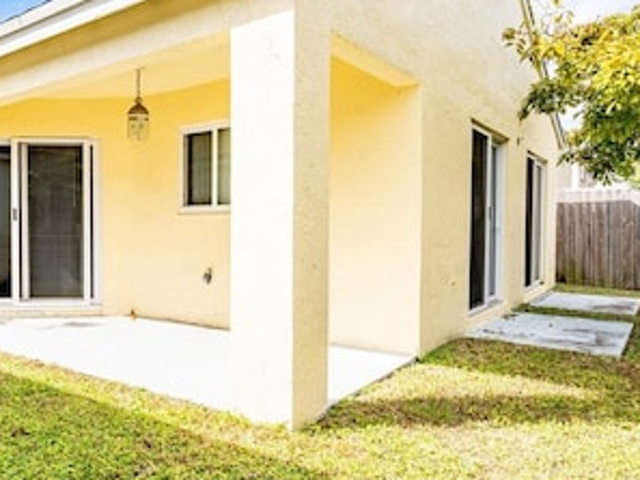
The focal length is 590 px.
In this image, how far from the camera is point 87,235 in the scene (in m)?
8.12

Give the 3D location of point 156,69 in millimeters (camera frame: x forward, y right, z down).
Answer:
(6537, -1893, -1969)

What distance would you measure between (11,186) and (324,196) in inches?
220

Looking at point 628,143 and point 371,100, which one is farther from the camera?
point 628,143

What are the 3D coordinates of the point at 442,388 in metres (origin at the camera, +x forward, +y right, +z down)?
(5.58, 1.03, 1.33)

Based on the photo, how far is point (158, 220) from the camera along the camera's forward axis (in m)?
8.14

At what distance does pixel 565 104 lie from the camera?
9.04 m

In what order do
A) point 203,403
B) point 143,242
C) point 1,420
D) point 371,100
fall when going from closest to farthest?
point 1,420, point 203,403, point 371,100, point 143,242

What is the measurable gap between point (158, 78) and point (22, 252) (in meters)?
3.28

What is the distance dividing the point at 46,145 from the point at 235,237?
16.7 ft

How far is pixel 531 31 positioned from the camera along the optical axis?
978 centimetres

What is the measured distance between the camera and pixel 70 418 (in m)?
4.04

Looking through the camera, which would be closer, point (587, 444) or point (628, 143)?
point (587, 444)

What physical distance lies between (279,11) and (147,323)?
16.6 ft

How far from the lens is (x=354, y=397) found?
5.11m

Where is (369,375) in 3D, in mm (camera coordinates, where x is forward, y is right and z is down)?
(5798, 420, 1292)

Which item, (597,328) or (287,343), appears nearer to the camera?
(287,343)

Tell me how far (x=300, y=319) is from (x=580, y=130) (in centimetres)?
626

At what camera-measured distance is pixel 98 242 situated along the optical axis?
26.7 ft

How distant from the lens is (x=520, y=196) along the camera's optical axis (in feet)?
36.1

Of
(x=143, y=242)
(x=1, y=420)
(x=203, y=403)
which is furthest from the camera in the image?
(x=143, y=242)

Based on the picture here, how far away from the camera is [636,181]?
24079mm

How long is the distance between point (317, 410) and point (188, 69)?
425 cm
